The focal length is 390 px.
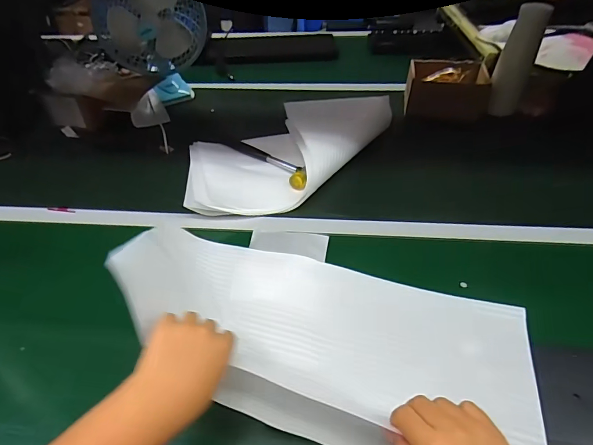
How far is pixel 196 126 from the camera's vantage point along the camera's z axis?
83.5cm

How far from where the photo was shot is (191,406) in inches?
12.29

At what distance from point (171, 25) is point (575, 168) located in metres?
0.869

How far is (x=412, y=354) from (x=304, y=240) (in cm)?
21.7

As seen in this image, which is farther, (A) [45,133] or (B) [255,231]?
(A) [45,133]

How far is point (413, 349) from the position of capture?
18.57 inches

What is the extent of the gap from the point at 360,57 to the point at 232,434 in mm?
1029

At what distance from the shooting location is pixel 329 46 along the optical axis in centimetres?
118.8

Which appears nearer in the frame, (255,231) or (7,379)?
(255,231)

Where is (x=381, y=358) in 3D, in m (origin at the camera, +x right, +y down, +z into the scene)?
(0.100, 0.162, 0.474)

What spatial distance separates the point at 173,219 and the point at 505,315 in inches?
18.23

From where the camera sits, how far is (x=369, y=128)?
77.1cm

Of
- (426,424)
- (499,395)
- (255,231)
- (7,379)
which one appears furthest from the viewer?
(7,379)

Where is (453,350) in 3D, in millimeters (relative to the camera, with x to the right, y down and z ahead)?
(178, 146, 462)

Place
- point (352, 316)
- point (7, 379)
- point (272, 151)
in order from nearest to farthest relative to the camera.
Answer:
point (352, 316) → point (272, 151) → point (7, 379)

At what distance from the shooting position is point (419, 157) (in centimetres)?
90.1

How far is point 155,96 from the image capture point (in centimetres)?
89.5

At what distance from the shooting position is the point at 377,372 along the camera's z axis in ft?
1.532

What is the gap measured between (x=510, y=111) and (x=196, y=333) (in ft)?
2.672

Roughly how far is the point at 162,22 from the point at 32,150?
38.1cm

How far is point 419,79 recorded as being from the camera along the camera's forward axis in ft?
2.901

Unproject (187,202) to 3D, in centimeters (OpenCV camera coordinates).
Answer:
(-17.8, -3.3, 62.2)

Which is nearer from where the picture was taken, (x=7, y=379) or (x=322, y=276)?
(x=322, y=276)
